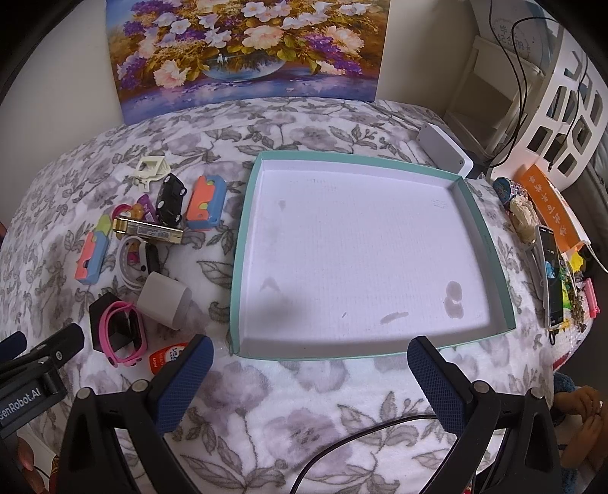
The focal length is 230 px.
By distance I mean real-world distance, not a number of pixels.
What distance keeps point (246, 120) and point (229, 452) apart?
1.513 feet

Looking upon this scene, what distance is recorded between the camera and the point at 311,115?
34.7cm

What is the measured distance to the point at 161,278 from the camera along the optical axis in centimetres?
18.1

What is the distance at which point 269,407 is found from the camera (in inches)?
6.65

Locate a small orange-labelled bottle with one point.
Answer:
[169,355]

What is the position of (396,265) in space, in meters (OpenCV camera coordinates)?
(0.092, -0.003, 0.233)

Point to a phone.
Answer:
(553,274)

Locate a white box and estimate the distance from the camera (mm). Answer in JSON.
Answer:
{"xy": [445, 150], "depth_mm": 296}

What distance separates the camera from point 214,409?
0.533 feet

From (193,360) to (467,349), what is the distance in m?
0.25

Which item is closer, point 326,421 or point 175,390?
point 175,390

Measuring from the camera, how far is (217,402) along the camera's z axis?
0.543ft

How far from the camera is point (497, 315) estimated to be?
20.6 cm

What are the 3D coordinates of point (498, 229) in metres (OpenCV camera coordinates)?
(0.307, -0.062, 0.281)

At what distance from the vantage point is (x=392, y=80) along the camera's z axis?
1.332 feet

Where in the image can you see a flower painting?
(247, 49)

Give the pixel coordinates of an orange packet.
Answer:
(551, 201)

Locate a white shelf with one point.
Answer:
(562, 125)

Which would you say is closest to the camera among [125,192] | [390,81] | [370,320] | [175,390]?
[175,390]

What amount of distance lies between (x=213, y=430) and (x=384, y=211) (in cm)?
29.1

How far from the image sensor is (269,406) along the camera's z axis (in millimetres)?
169

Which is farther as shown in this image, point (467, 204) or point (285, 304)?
point (467, 204)

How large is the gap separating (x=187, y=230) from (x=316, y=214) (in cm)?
14.8
